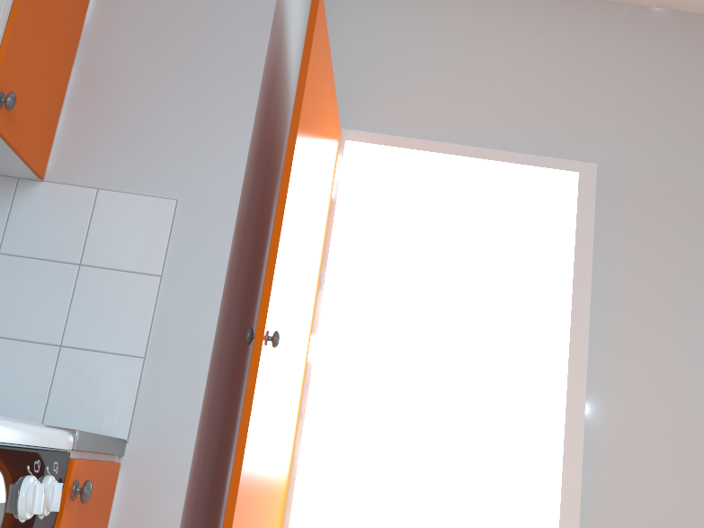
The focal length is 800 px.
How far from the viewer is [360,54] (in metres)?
2.99

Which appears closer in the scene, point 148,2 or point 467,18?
point 148,2

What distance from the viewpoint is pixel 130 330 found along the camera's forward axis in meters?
1.76

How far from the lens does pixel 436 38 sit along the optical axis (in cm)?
302

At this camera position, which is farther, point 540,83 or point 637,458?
point 540,83

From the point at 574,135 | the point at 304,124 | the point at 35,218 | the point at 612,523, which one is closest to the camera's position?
the point at 35,218

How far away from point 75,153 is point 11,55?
33 centimetres

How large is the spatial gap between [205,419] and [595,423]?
144cm

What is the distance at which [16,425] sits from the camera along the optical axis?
1.09m

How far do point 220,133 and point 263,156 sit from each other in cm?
31

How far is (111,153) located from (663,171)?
6.59 feet

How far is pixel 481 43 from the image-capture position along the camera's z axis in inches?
119

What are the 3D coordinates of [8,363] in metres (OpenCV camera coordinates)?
(-0.75, 0.22, 1.73)

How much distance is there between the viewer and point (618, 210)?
287 cm

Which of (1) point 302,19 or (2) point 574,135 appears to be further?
(2) point 574,135

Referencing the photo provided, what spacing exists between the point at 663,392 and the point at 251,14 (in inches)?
72.1

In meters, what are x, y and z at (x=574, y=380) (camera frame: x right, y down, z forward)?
(0.74, 0.39, 2.68)

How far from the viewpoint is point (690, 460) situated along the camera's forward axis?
266 centimetres

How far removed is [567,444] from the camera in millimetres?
2621

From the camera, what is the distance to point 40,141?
5.85ft

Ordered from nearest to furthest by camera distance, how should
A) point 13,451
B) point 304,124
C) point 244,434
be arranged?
point 13,451 < point 244,434 < point 304,124

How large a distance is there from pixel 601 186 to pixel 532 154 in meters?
0.27

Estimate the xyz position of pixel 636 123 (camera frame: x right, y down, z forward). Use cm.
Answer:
(106, -52, 297)
